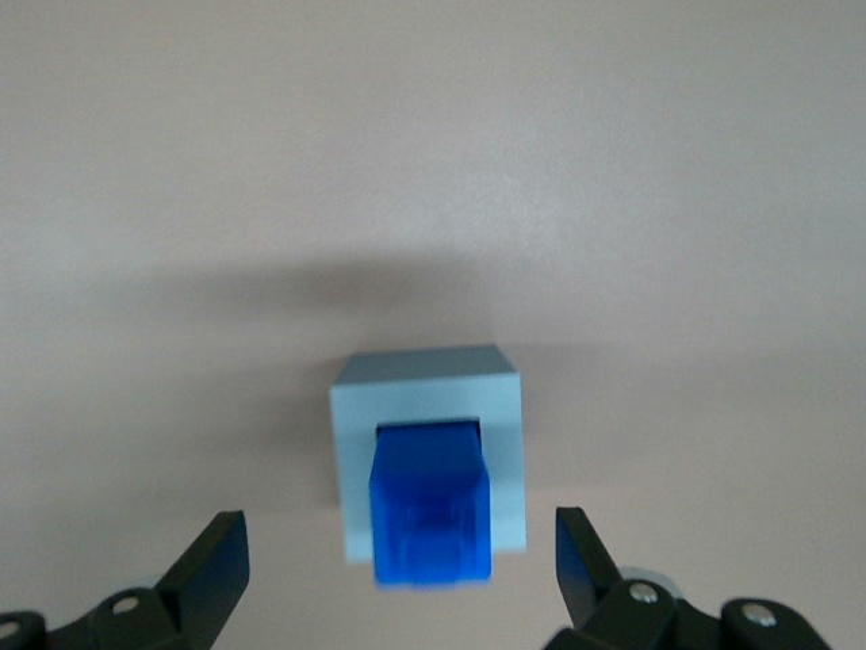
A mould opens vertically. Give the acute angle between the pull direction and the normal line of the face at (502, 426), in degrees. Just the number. 2
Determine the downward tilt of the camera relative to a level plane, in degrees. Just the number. 82
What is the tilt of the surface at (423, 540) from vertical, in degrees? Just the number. 87
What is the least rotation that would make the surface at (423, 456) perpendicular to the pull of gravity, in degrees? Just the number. 90
